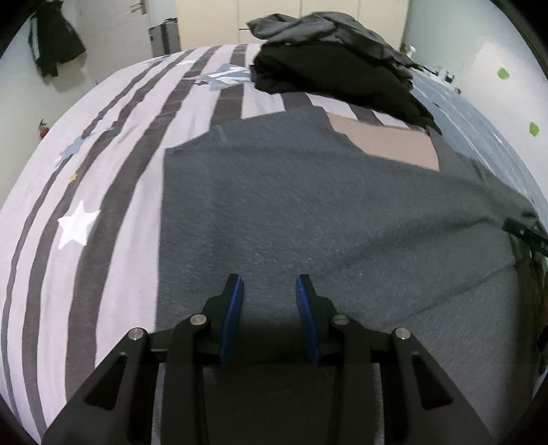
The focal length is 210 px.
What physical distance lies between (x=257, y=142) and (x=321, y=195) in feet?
0.287

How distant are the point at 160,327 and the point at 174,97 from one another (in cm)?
36.4

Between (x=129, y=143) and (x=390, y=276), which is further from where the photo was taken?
(x=129, y=143)

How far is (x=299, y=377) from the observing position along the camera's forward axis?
9.6 cm

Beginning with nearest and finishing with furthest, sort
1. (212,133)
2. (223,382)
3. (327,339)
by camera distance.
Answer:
(327,339) < (223,382) < (212,133)

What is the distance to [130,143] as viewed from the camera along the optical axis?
22.2 cm

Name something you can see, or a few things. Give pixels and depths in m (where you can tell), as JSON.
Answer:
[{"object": "dark jacket", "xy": [55, 45]}, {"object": "striped bedcover", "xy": [113, 178], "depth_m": 0.185}, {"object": "grey garment", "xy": [308, 212], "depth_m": 0.152}]

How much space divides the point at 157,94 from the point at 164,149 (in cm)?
22.3

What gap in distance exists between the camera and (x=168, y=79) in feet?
1.191

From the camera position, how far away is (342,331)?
6.9cm

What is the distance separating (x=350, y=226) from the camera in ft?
0.470

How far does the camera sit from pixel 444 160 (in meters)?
0.219

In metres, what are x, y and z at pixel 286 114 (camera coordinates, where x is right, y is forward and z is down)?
(0.021, 0.230, -0.134)

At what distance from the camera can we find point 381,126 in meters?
0.243

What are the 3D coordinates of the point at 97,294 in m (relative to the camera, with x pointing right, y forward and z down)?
(-0.133, 0.118, 0.053)

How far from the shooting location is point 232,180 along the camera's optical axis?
16.8 cm

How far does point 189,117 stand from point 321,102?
19.2 centimetres

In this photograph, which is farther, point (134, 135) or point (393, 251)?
point (134, 135)
